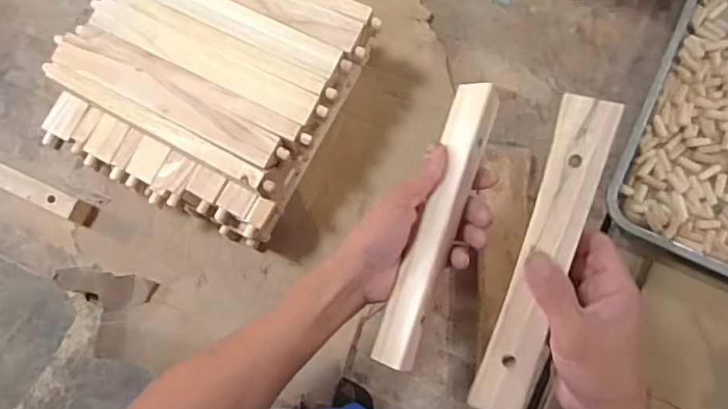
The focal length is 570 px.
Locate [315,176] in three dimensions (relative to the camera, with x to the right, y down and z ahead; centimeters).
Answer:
(-6.2, -3.3, 71.4)

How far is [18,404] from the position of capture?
1.380 meters

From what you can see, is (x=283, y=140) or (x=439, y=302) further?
(x=439, y=302)

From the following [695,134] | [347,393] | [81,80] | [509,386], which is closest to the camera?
[509,386]

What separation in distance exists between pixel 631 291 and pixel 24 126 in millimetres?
711

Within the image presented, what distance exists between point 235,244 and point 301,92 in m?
0.221

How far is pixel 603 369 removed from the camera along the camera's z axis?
410 millimetres

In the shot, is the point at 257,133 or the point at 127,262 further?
the point at 127,262

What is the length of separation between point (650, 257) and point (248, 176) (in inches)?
19.71

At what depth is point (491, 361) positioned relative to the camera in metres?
0.455

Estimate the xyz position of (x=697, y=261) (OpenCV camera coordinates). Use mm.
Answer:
(385, 68, 697)

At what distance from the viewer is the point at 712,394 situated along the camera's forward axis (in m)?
0.702

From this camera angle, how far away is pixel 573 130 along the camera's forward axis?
43.0cm

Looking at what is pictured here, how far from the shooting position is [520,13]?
77.4 cm

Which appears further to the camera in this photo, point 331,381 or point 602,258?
point 331,381

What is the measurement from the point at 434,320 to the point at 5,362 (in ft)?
4.225

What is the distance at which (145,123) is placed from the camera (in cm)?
56.4

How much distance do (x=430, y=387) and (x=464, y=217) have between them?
26.1cm

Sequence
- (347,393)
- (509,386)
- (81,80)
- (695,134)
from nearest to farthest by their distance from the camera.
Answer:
1. (509,386)
2. (81,80)
3. (347,393)
4. (695,134)

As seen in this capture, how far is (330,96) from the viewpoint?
581 mm

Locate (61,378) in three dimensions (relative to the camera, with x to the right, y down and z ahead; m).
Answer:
(-0.790, 0.454, 1.406)

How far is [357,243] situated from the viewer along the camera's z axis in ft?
1.535

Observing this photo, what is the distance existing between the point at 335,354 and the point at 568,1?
1.766ft
